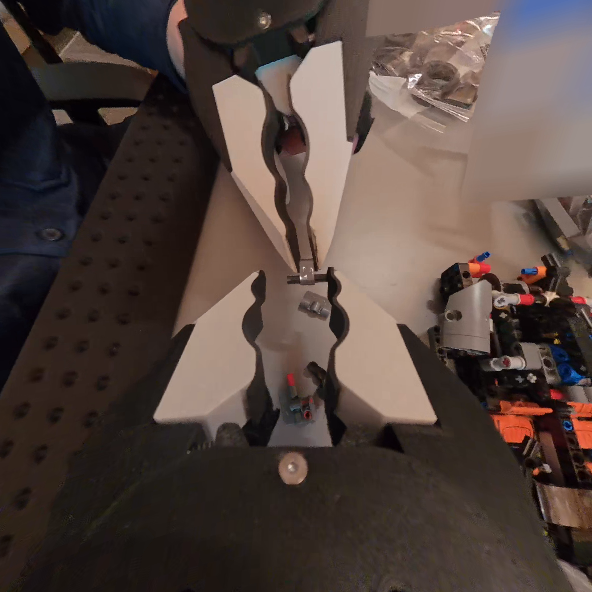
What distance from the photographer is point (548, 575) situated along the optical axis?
0.04m

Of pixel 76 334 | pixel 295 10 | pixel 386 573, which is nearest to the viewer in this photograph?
pixel 386 573

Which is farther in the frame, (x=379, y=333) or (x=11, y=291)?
(x=11, y=291)

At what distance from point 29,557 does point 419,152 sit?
41.6 centimetres

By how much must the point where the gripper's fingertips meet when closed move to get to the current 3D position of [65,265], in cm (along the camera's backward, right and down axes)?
(-4.1, -18.0, -0.9)

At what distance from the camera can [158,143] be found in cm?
23.7

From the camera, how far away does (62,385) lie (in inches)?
6.41

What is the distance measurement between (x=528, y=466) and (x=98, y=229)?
1.071 feet

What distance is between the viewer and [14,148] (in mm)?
211

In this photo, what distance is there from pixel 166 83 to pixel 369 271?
0.29 metres

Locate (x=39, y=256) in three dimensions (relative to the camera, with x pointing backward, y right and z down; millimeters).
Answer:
(-202, -208, -32)

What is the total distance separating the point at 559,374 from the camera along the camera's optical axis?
13.6 centimetres

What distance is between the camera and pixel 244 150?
129 millimetres

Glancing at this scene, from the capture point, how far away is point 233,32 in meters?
0.11

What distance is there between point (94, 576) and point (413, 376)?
7.6 cm

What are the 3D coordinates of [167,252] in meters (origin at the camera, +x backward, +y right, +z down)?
(-0.195, -0.101, -0.035)

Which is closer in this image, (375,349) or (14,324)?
(375,349)

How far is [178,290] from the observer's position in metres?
0.20

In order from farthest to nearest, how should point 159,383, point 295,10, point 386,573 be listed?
point 295,10
point 159,383
point 386,573

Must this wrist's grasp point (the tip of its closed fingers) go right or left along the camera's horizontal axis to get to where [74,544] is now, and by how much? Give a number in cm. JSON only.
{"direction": "left", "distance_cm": 3.8}

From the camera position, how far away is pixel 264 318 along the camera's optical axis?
0.655ft

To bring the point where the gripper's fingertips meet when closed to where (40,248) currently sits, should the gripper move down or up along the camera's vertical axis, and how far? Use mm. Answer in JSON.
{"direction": "up", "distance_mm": 24}

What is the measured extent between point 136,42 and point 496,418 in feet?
1.35

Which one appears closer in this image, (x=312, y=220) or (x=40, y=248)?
(x=312, y=220)

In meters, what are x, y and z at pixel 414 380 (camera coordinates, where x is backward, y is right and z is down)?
(-0.072, 0.034, 0.024)

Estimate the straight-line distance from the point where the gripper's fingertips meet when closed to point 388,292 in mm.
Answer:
94
